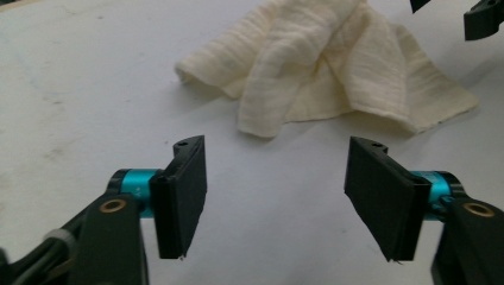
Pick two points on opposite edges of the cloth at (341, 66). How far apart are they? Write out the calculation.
Actual span ~ 23.1 cm
Opposite edges: (176, 72), (433, 64)
Span in the image = sqrt((433 - 176)**2 + (72 - 64)**2) = 257 px
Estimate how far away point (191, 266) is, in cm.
13.3
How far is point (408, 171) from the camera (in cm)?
7.6
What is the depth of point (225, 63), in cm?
19.9
